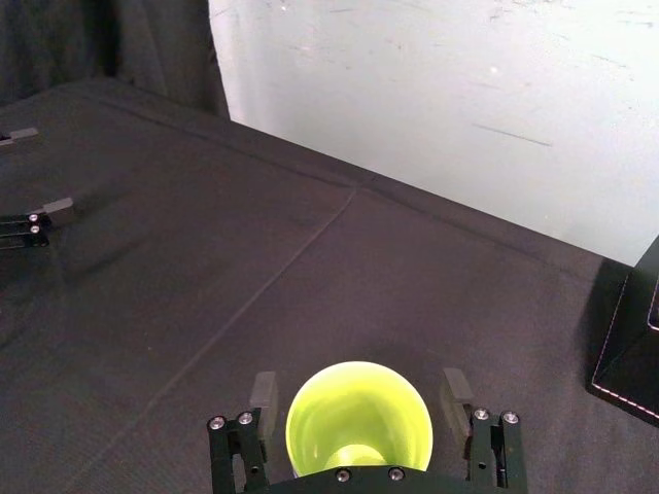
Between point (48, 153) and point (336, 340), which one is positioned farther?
point (48, 153)

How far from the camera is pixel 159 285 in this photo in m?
0.38

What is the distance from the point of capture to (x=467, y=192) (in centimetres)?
74.3

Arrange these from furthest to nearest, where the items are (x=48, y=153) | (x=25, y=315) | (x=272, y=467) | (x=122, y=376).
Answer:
(x=48, y=153), (x=25, y=315), (x=122, y=376), (x=272, y=467)

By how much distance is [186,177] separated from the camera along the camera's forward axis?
494mm

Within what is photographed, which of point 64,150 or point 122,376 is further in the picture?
point 64,150

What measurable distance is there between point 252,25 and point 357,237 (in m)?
0.63

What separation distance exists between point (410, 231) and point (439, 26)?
0.37 m

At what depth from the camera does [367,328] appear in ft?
1.10

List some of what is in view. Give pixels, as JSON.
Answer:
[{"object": "yellow-green cup", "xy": [356, 417]}]

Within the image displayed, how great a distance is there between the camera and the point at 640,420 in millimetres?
277

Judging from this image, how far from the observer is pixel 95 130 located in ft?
1.92

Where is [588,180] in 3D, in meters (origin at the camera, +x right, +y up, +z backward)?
(0.380, 0.109, -0.600)

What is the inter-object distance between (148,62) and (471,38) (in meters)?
0.59

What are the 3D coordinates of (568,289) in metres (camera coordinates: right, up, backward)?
(0.208, -0.032, -0.356)

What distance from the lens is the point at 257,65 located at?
0.87 meters

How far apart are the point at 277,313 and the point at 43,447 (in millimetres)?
186

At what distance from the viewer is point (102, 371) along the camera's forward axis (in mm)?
315
